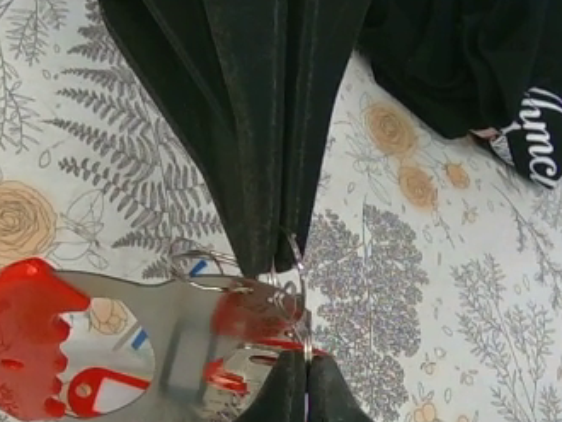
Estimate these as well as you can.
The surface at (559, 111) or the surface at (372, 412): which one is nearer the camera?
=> surface at (372, 412)
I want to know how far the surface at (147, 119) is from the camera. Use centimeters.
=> 34.4
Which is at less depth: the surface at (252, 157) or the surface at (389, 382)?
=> surface at (252, 157)
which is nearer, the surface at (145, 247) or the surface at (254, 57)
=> surface at (254, 57)
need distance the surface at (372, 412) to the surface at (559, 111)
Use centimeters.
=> 24.8
